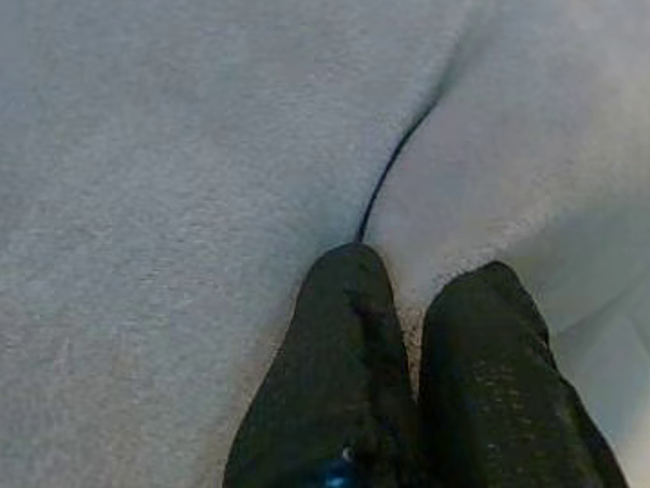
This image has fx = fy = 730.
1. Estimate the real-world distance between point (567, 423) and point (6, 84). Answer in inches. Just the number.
3.4
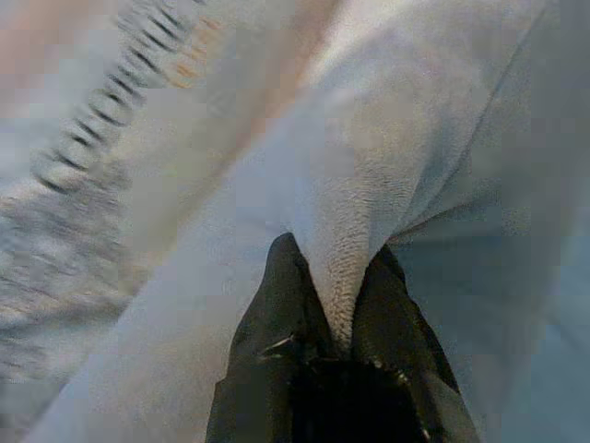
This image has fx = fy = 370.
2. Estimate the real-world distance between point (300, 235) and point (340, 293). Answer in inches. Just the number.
0.5
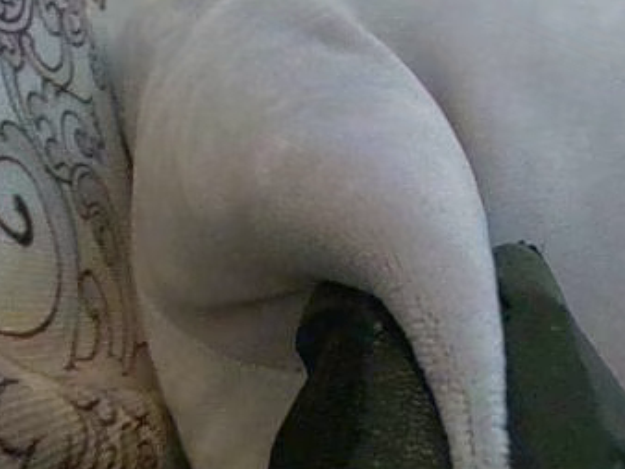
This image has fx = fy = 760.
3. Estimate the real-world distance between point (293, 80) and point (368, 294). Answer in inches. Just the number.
1.9
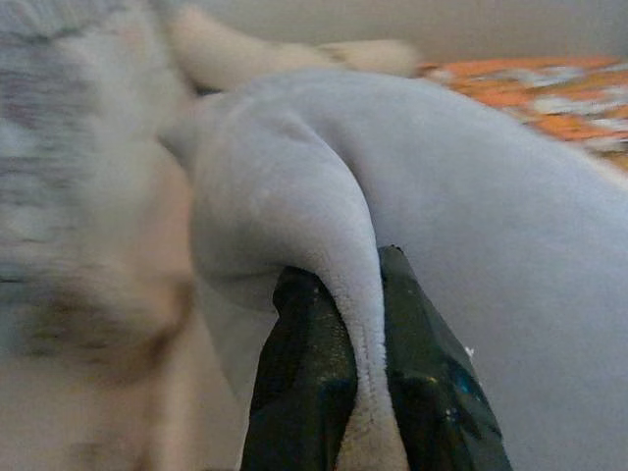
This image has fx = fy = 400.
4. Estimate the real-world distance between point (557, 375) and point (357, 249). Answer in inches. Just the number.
2.0
